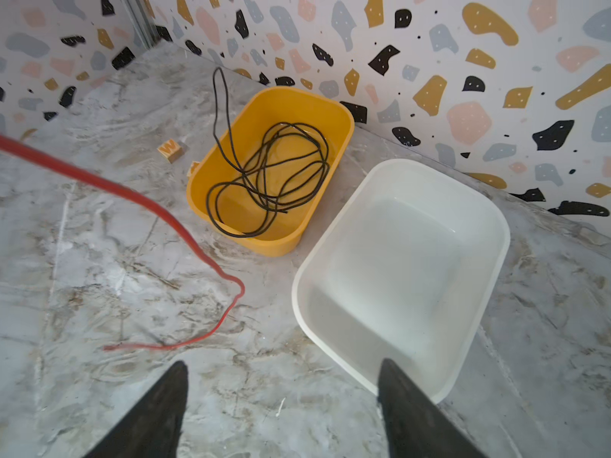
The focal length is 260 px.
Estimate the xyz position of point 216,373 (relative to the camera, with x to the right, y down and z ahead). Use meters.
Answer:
(-0.101, 0.151, 0.283)

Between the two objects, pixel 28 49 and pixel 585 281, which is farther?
pixel 28 49

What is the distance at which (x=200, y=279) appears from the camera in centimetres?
32.9

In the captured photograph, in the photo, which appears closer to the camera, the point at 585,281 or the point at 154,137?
the point at 585,281

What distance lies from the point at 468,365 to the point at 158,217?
431mm

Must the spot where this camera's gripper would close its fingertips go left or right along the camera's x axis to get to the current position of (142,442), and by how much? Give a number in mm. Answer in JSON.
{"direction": "left", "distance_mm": 31}

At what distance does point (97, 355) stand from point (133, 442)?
1.041ft

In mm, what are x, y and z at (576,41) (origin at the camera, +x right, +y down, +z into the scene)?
(267, -175, 281)

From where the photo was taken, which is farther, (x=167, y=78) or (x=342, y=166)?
(x=167, y=78)

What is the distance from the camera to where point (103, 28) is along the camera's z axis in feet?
1.682

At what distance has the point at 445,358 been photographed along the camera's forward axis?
25.8 centimetres

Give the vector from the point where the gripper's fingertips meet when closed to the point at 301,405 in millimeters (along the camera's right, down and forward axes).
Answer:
(4, 125, 181)

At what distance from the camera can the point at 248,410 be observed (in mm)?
270

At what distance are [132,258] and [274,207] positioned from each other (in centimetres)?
20.9

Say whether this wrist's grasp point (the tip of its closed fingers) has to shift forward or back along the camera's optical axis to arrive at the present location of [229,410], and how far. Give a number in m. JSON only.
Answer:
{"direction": "forward", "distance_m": 0.175}

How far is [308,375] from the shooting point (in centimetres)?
28.7

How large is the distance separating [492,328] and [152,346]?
0.397 metres

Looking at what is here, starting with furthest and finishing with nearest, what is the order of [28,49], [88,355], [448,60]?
1. [28,49]
2. [448,60]
3. [88,355]

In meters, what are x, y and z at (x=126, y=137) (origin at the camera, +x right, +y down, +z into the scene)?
(-0.323, -0.154, 0.435)

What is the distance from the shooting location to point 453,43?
1.081 ft

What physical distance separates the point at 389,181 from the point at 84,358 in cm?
43.1

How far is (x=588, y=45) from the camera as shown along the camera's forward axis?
0.279m

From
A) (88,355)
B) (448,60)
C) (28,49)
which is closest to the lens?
(88,355)

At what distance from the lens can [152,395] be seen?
7.2 centimetres

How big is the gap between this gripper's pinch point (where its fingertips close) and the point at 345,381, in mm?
225

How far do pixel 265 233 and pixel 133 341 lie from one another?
0.202m

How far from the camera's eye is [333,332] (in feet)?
1.006
